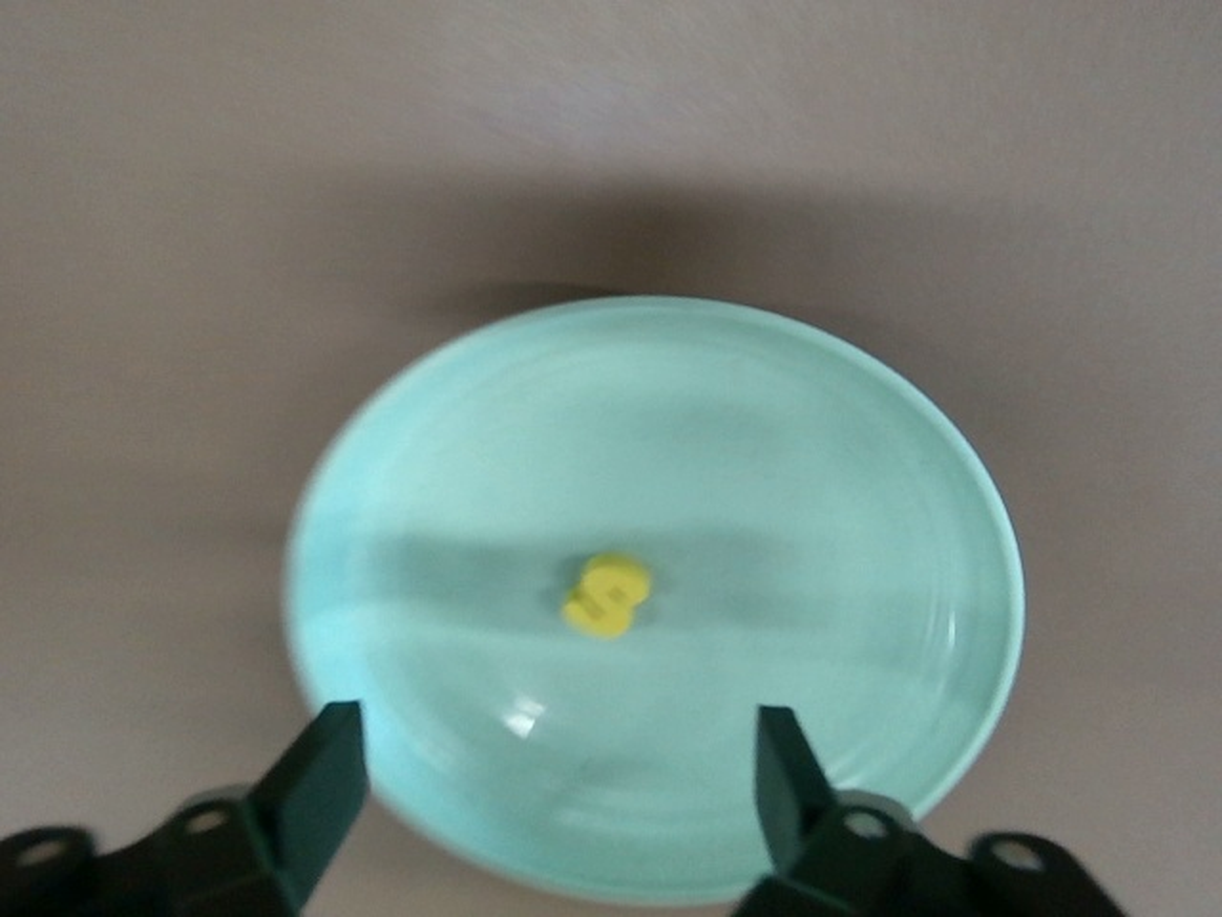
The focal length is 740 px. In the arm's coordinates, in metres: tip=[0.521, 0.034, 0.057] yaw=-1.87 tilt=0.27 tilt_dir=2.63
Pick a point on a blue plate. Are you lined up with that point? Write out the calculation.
Blue plate: at (821, 533)
Where the gripper would land: (587, 595)
Error right in the image ≈ 0.067 m
Error up in the image ≈ 0.018 m
Image right, in the arm's axes = (cos(yaw), sin(yaw)) = (cos(-1.87), sin(-1.87)) = (-0.295, -0.956)
Image up, in the arm's axes = (-sin(yaw), cos(yaw)) = (0.956, -0.295)
Move = error right · image right + error up · image up = 0.067 · (-0.295, -0.956) + 0.018 · (0.956, -0.295) = (-0.003, -0.069) m
New position = tip + move = (0.521, 0.034) + (-0.003, -0.069) = (0.518, -0.035) m
Length of the move = √((-0.003)² + (-0.069)²) = 0.069 m
Lined up (within 0.02 m)? 0.069 ≥ 0.02, so no
